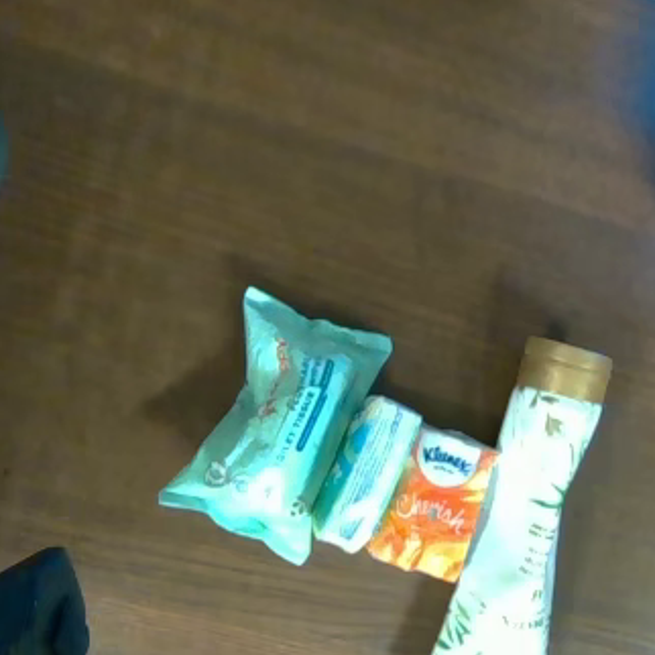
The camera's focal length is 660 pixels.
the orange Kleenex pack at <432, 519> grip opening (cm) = 4.6
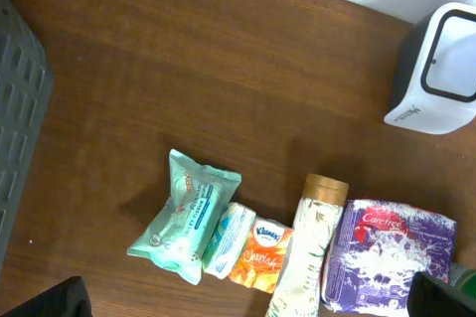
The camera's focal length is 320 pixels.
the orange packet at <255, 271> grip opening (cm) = 4.5
